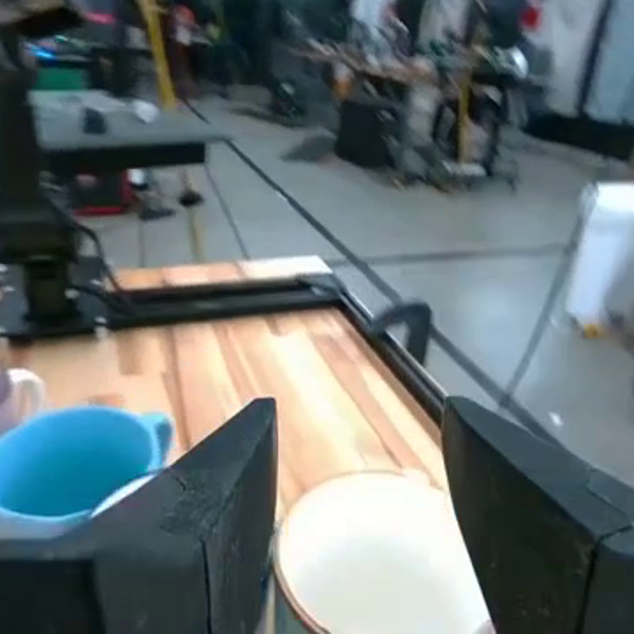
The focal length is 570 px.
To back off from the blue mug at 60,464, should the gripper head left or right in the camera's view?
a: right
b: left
a
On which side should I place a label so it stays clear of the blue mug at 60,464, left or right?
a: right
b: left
a
